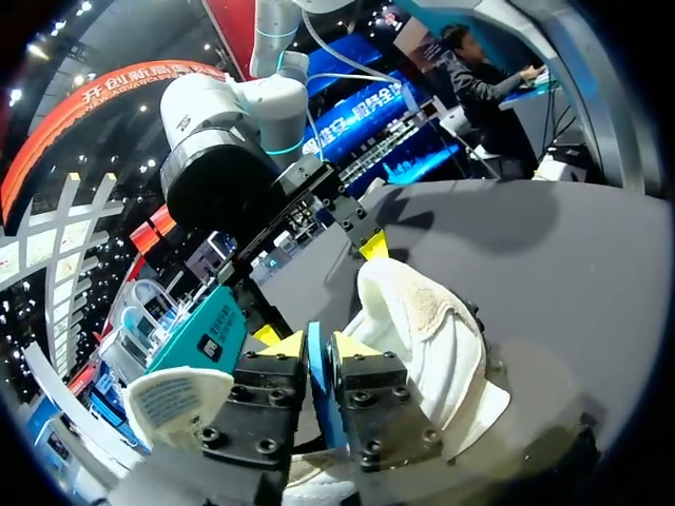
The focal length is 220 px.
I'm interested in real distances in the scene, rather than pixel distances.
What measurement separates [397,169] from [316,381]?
2431 mm

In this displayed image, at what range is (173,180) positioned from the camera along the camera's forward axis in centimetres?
10.0

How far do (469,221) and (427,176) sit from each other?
2.329 metres

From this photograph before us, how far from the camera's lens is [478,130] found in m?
1.012

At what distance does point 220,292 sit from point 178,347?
0.268 metres

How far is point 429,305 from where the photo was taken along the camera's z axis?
0.078 metres

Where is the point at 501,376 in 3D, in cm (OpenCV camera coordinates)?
(11.6, 8.4, 9.9)

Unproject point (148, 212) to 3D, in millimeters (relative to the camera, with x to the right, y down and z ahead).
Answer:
(-5246, -1151, 4801)

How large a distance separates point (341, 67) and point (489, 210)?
2545mm

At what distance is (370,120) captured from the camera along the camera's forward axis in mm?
2019

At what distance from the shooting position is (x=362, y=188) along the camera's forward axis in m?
2.254

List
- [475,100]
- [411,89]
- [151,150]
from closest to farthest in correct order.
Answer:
[475,100] < [411,89] < [151,150]

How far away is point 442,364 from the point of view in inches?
2.73

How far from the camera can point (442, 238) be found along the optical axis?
0.922 feet

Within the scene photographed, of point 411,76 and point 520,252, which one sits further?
point 411,76

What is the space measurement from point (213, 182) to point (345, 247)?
447 mm

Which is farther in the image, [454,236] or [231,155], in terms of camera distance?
[454,236]

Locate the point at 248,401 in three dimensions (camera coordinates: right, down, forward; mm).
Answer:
(-28, 51, 60)

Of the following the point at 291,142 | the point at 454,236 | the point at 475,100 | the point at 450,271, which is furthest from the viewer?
the point at 475,100

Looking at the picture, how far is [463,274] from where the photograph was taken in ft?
0.669

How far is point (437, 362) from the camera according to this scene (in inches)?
2.77

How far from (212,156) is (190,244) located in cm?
657.6
